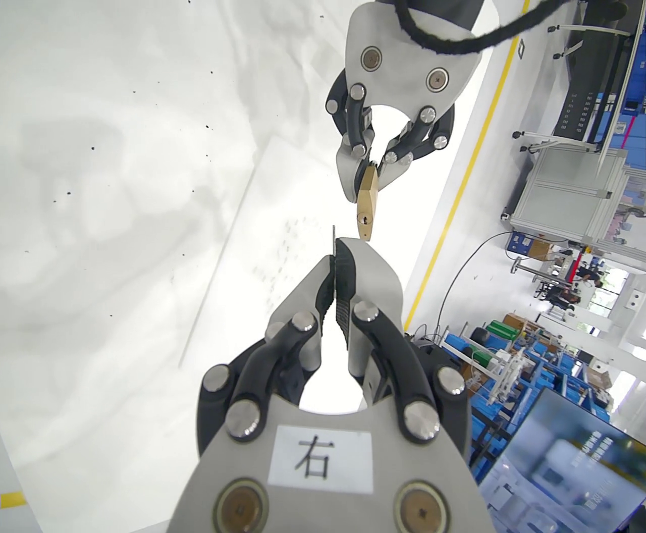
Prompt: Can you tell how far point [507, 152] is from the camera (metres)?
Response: That's 2.193 meters.

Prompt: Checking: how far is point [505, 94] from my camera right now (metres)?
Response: It's 1.837 meters away.

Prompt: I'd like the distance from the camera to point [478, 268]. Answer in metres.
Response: It's roughly 2.720 meters from the lens.

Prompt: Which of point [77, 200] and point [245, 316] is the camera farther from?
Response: The farther one is point [245, 316].

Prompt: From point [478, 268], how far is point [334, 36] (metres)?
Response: roughly 3.048 meters

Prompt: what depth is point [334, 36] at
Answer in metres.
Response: 0.249 meters or so.

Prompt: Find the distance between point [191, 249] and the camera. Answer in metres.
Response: That's 0.249 meters.

